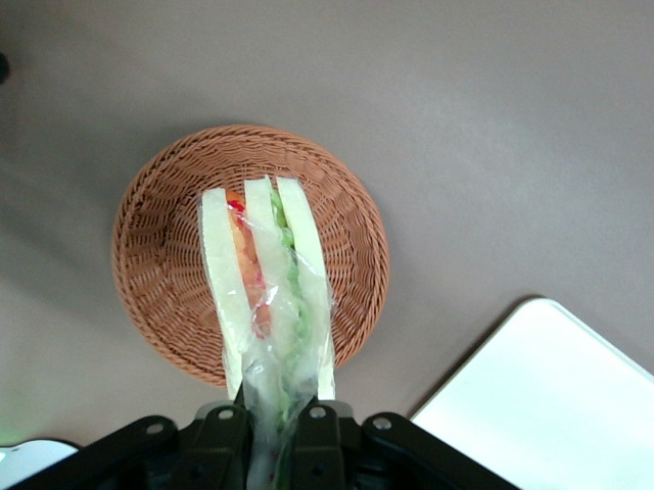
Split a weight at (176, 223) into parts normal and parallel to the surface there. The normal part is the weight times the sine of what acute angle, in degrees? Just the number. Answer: 82
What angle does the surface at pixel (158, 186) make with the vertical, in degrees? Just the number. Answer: 28
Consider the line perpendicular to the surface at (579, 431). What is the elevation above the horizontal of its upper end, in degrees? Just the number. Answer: 90
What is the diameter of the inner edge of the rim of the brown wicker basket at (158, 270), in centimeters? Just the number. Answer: 27
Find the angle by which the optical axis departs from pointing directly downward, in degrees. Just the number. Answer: 15
